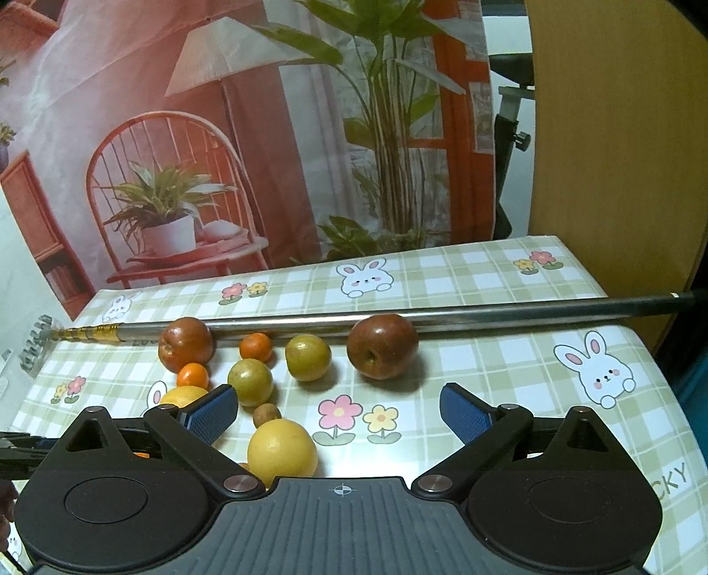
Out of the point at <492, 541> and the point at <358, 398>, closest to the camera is the point at <492, 541>.
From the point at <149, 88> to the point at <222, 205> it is 12.0in.
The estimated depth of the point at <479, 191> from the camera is 23.9in.
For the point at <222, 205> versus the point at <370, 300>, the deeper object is the point at <222, 205>.
